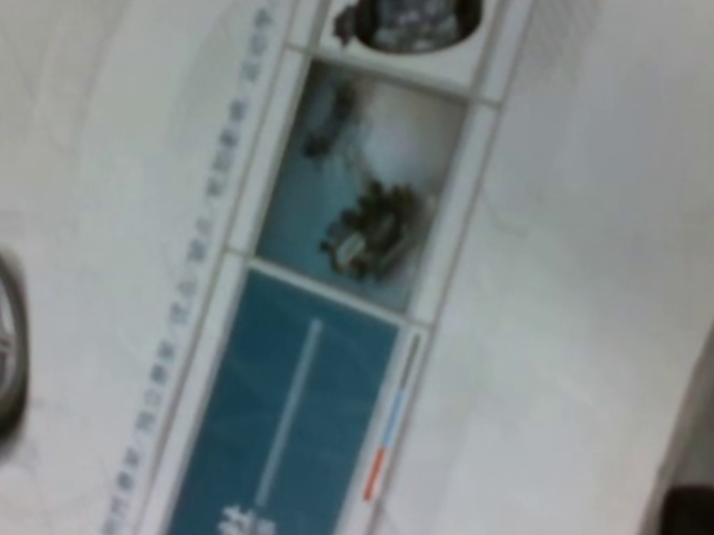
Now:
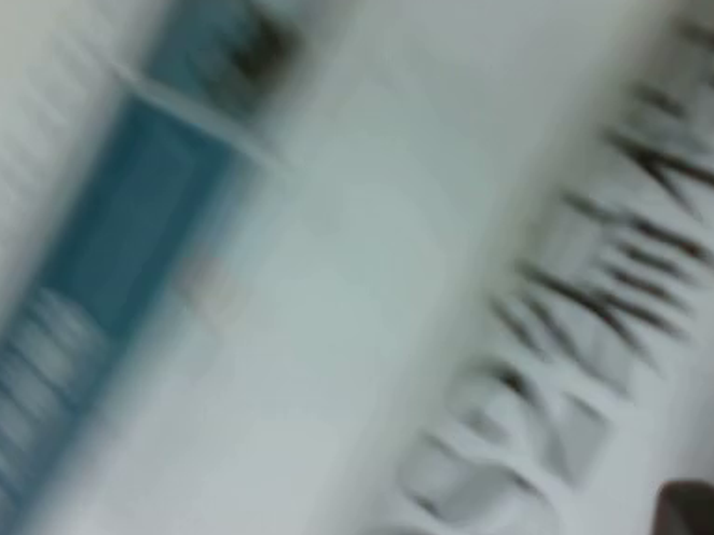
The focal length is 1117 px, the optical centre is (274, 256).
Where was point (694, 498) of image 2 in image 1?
on the gripper
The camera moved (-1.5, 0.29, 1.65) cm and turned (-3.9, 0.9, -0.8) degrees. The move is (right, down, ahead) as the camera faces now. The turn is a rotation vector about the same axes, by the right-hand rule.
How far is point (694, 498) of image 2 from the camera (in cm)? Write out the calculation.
In image 1: it moves with the camera, so can't triangulate
Depth by eye ≈ 11.0 cm
